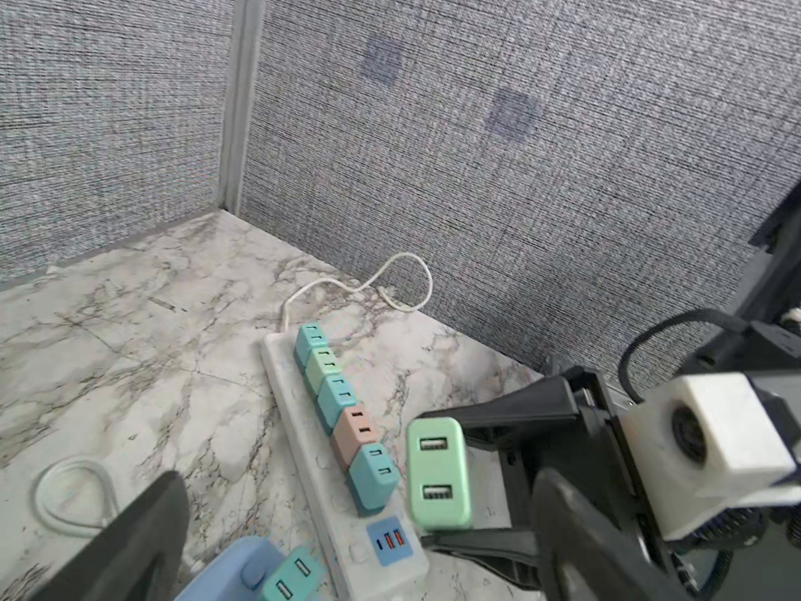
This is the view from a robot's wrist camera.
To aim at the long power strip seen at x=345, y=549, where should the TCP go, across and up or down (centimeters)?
Left 0.6 centimetres, down 26.8 centimetres

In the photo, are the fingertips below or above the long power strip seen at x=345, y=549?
Above

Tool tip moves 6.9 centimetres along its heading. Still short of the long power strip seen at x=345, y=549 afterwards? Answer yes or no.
Yes

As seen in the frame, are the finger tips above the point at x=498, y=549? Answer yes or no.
Yes

